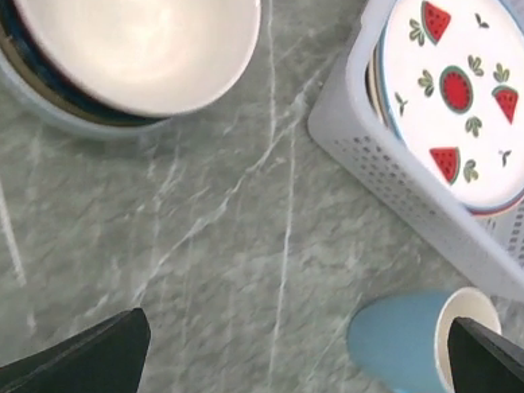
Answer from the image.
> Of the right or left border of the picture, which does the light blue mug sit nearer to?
right
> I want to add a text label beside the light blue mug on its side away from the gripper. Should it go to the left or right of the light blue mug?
right
